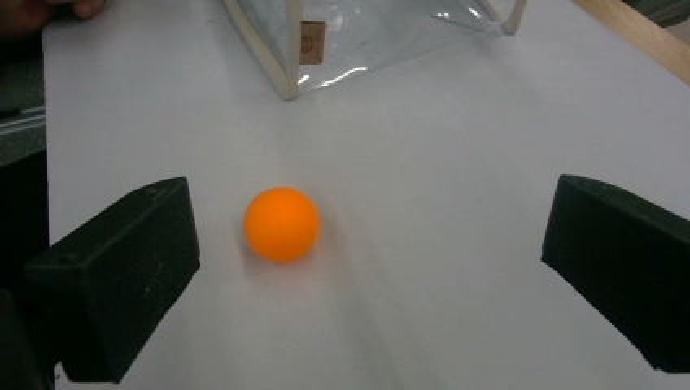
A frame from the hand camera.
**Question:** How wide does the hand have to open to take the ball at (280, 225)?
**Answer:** 39 mm or so.

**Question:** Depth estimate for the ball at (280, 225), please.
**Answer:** Estimated at 179 mm.

